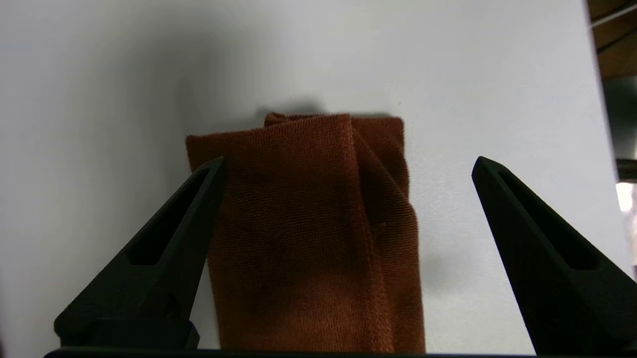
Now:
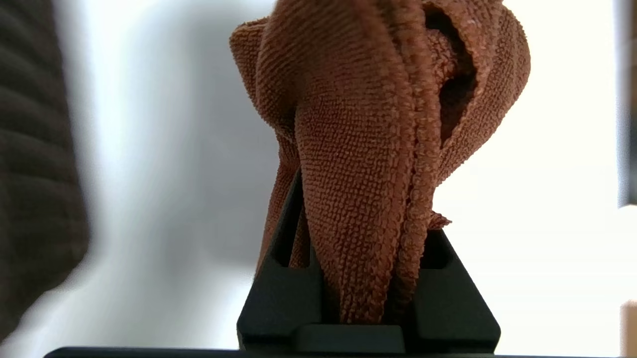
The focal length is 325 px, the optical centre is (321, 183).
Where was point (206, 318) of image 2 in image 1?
out of view
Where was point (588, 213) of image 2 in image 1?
[589, 181]
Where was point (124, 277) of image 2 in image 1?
out of view
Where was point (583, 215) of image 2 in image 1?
[583, 185]
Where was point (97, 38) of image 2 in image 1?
out of view
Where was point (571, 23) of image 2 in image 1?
out of view
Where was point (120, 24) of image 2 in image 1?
out of view
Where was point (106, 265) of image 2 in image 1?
out of view
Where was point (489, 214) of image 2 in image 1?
[466, 210]
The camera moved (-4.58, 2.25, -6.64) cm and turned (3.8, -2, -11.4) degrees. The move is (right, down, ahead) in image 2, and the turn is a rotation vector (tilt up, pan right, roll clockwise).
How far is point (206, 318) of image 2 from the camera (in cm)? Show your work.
Match in image 1: out of view, so can't triangulate
Depth ~ 23.7 cm
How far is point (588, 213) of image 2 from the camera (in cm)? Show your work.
Match in image 1: (589, 181)
Lens distortion: small
With the camera's turn undone = (589, 181) rotated by (-3.8, 2, 11.4) degrees = (603, 259)
Shift in y = 259 - 213 = 46 px
Pixels from centre = 259 - 183 = 76 px
Depth = (focal length * move down - pixels from centre * move ahead) / shift = (325 * 2.25 - 76 * (-6.64)) / 46 = (731.25 - (-504.64)) / 46 = 1235.89 / 46 = 26.9 cm
